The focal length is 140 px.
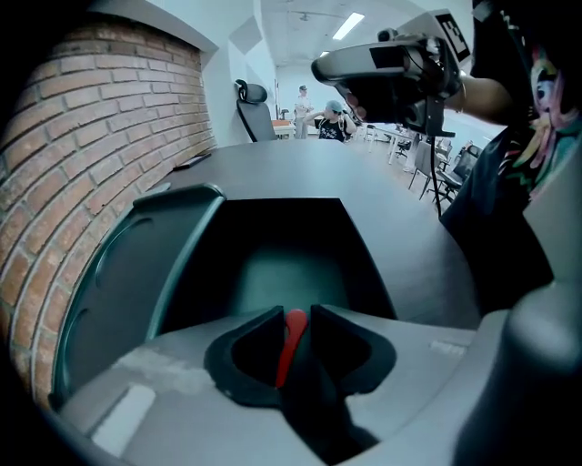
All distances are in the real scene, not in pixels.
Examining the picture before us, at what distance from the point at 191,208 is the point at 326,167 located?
345mm

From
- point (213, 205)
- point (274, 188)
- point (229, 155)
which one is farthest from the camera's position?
point (229, 155)

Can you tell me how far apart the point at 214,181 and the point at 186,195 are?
25.1cm

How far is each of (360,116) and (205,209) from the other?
0.200 m

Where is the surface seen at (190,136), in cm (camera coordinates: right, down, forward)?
(-53.9, -52.3, 52.2)

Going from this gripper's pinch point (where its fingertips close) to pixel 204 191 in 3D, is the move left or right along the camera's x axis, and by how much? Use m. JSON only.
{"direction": "left", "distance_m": 0.089}

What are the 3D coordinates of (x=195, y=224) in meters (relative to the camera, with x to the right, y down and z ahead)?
(-0.074, -0.009, 0.091)

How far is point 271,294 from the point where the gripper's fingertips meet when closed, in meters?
0.042

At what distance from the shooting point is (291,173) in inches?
12.54

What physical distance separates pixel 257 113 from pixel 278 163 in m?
0.740

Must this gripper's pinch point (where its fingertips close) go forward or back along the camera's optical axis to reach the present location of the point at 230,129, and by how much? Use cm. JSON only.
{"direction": "forward", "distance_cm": 62.2}

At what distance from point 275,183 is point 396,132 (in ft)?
12.577

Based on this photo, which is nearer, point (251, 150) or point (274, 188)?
point (274, 188)

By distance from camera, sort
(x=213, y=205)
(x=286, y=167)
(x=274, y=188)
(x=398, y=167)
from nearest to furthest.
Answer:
1. (x=213, y=205)
2. (x=274, y=188)
3. (x=286, y=167)
4. (x=398, y=167)

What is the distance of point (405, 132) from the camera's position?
86.74 inches

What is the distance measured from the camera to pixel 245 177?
0.313 m

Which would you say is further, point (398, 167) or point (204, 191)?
point (398, 167)

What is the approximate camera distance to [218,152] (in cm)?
57.0

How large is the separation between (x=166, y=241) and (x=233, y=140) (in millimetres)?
1020

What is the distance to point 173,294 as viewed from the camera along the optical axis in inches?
2.29

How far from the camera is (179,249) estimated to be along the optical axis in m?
0.076

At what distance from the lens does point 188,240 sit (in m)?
0.081

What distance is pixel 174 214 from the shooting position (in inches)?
3.98

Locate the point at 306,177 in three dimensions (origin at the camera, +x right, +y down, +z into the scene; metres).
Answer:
(0.031, -0.135, 0.300)

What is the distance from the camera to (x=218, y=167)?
39.6 cm

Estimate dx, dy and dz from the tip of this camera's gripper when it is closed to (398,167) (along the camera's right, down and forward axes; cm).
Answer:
(239.8, -163.3, 238.7)
